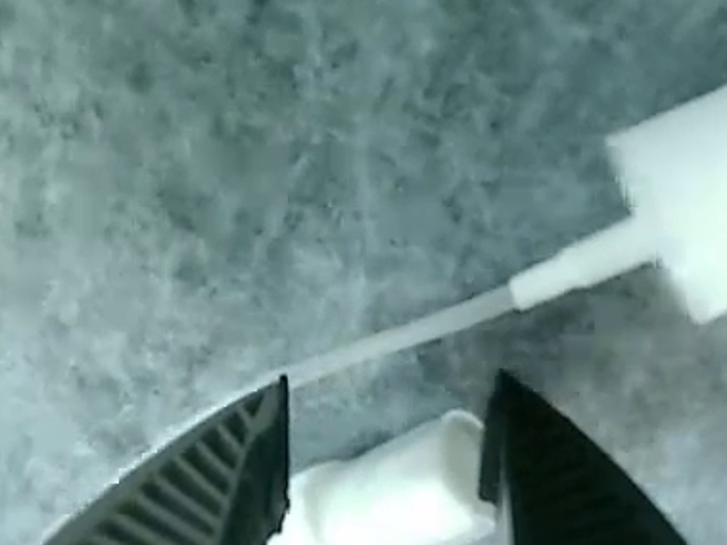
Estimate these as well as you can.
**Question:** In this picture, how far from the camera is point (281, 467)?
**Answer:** Depth: 4.7 in.

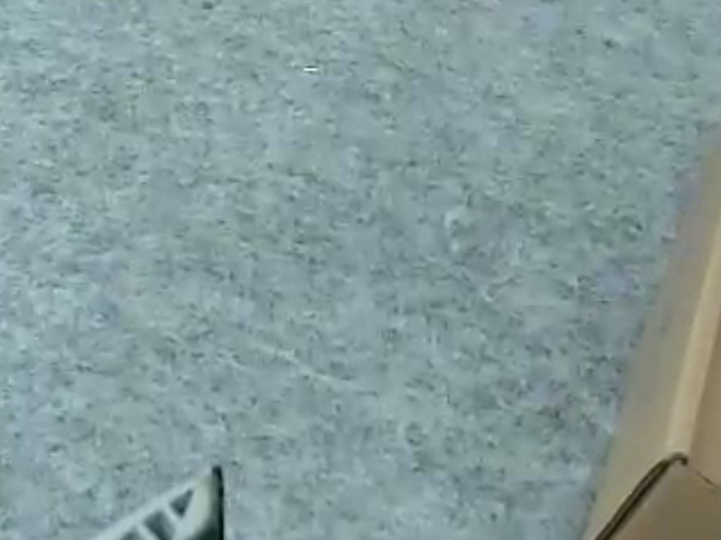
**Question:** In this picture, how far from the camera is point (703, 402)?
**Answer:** Depth: 12.4 in.

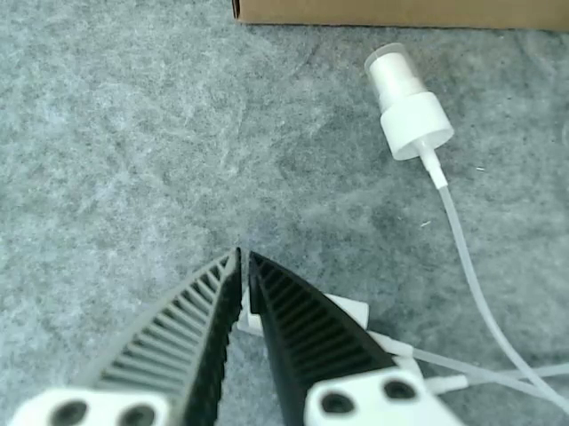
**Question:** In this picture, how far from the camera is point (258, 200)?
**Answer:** Depth: 7.1 in.

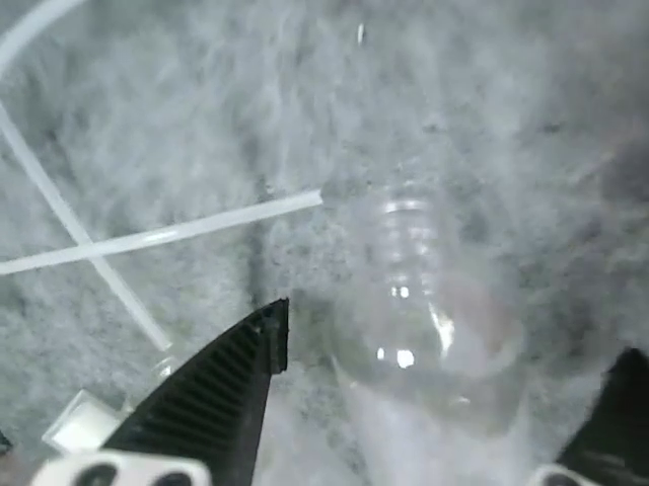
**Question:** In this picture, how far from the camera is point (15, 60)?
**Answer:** Depth: 4.0 in.

